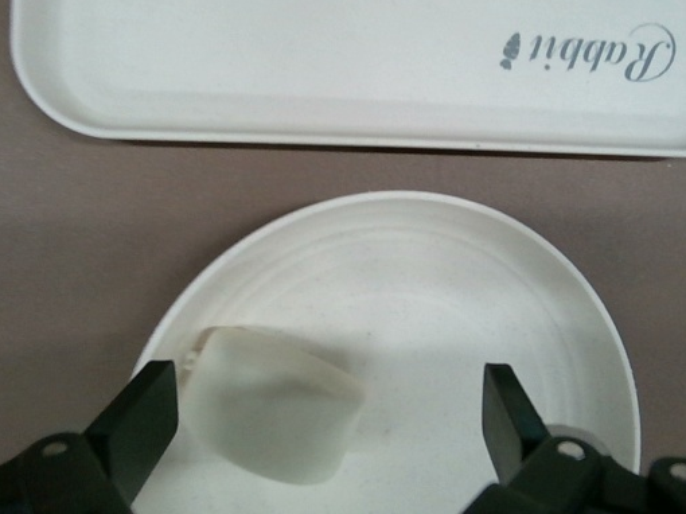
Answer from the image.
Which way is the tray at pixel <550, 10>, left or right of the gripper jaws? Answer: right
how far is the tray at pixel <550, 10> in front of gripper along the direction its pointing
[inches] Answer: 3.1
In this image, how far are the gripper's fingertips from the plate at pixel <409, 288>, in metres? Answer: 0.063
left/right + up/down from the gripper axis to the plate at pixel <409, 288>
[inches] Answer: 1.2 right and 0.8 up
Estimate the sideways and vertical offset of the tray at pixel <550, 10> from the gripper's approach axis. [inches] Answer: 3.7 right and 5.5 up
